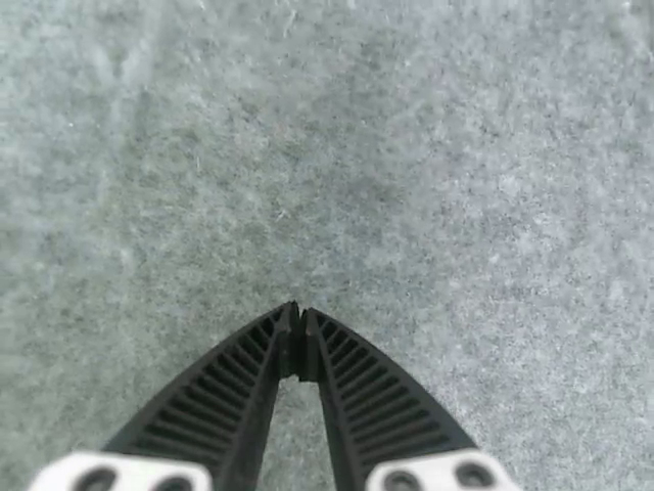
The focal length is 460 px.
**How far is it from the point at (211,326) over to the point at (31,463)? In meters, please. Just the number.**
0.055

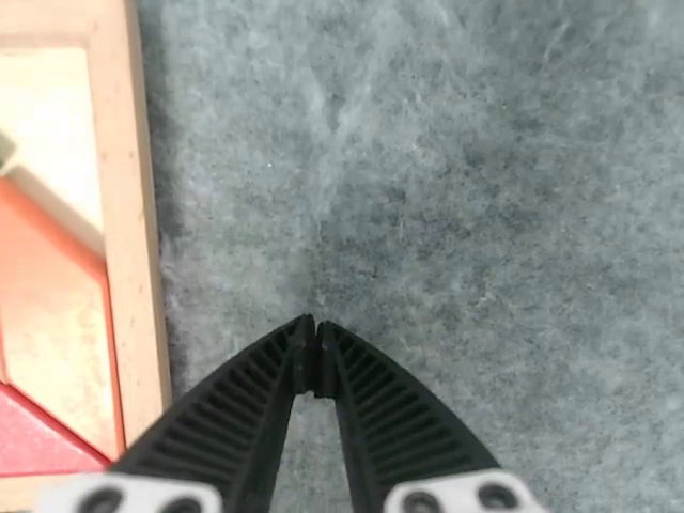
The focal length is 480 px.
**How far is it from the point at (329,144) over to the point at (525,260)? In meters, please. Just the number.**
0.060

